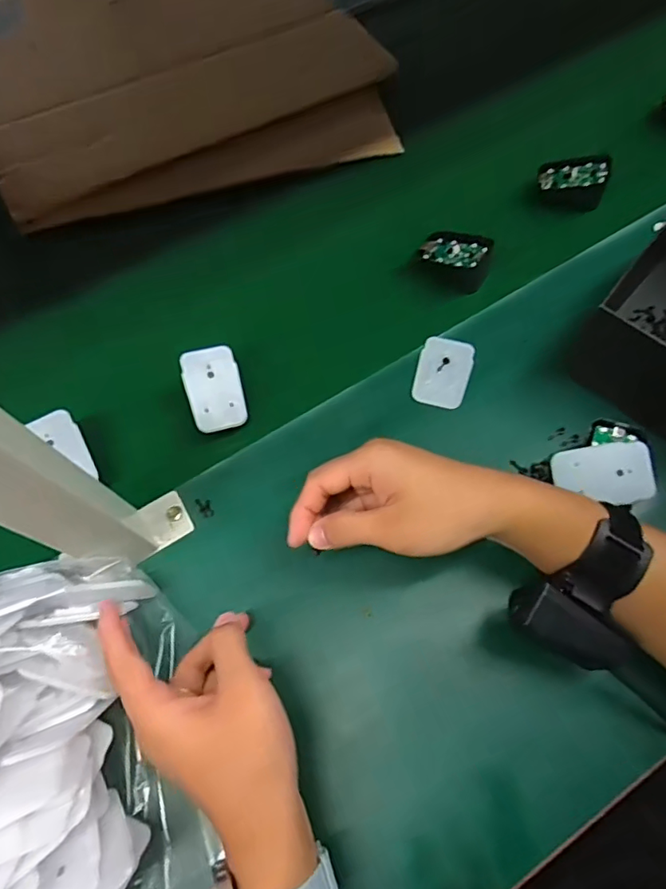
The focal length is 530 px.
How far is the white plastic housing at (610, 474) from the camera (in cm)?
38.9
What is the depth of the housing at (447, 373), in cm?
46.0
